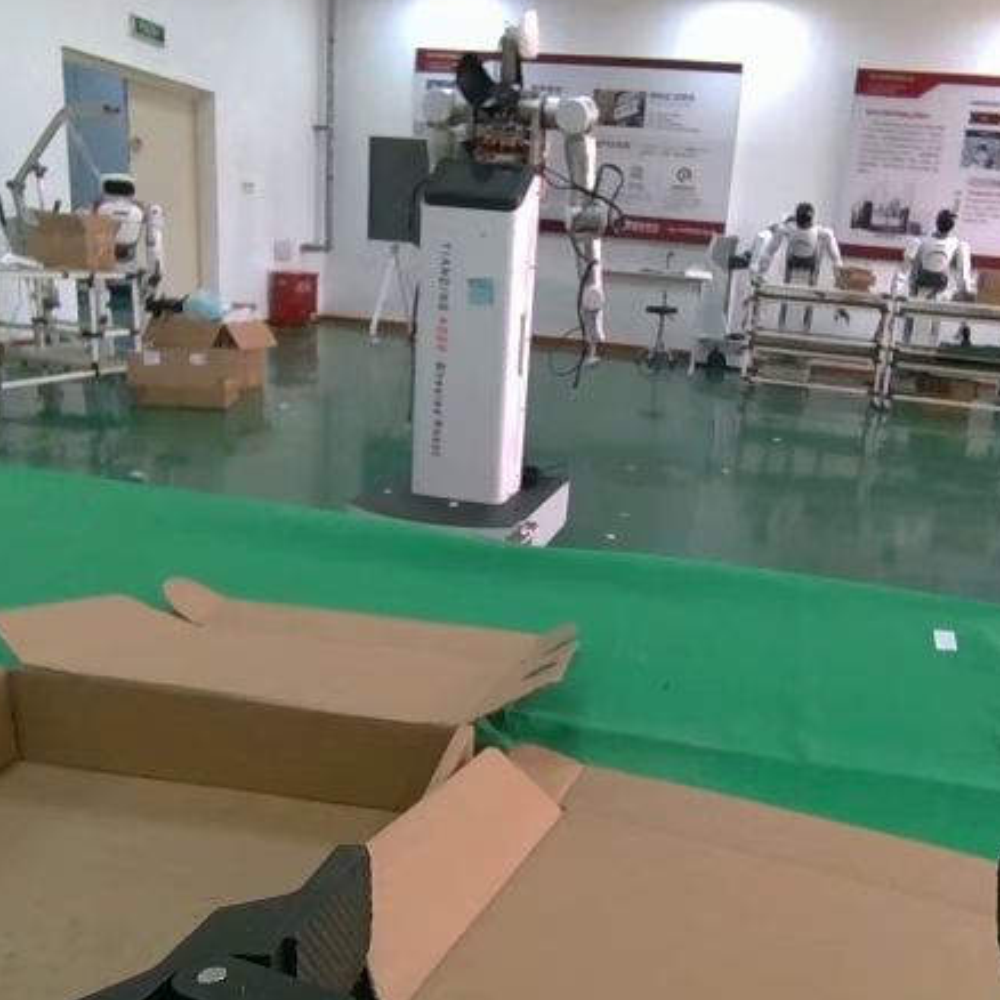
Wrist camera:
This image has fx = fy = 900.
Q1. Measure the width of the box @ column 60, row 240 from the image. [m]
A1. About 0.294 metres across.

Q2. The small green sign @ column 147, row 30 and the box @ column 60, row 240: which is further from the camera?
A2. The small green sign lies farther out.

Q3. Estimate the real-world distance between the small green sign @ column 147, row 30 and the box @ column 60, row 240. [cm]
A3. My estimate is 187.1 centimetres.

